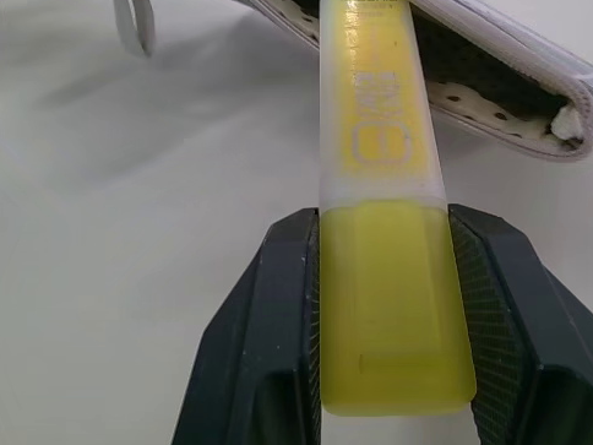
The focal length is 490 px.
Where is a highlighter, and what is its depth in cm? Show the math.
Position in the image: (384, 222)
Endpoints: (320, 199), (445, 197)
Span in pixels = √((445 − 320)² + (199 − 197)²) = 125 px
Physical span ≈ 2.4 cm
Distance = focal length × physical span ÷ span in pixels = 490 × 2.4 ÷ 125 = 9.4 cm
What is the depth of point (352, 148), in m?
0.10
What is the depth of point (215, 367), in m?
0.06
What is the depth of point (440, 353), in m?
0.07
